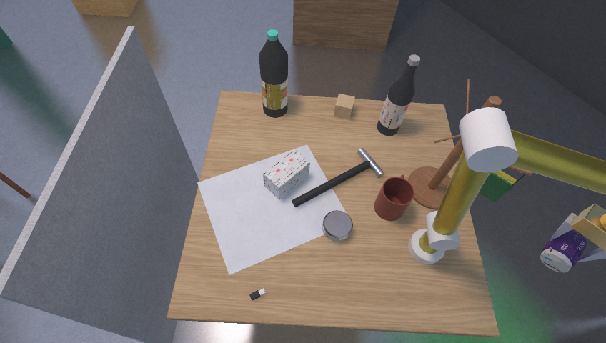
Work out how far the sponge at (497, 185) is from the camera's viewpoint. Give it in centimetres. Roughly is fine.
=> Maybe 89 centimetres.
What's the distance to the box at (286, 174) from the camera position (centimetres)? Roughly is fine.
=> 99 centimetres from the camera.
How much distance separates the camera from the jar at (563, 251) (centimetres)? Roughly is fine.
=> Somewhere near 86 centimetres.
